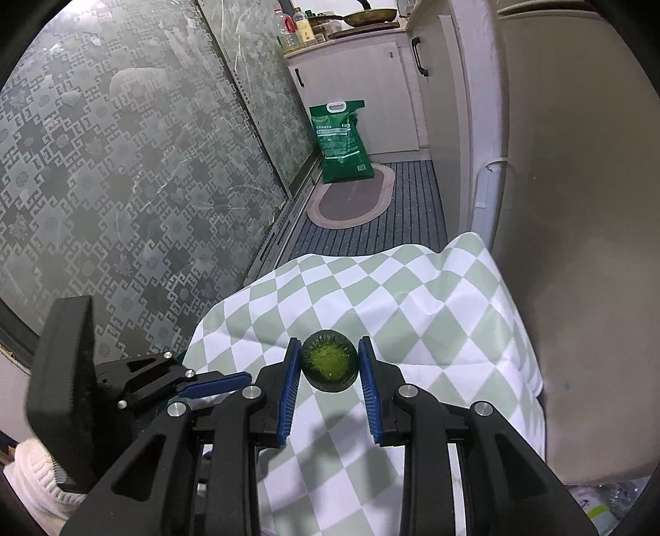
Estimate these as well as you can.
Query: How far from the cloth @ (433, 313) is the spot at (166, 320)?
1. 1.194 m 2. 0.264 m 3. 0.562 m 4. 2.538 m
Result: 3
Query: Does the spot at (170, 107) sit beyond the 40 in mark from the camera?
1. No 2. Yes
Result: 1
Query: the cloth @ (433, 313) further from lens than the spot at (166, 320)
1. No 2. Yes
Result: 1
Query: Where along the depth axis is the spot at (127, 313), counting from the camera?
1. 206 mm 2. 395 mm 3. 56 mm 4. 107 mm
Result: 2
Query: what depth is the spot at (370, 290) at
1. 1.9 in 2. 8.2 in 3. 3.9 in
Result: 2
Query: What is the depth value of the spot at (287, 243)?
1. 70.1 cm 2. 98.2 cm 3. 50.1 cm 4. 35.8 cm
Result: 2
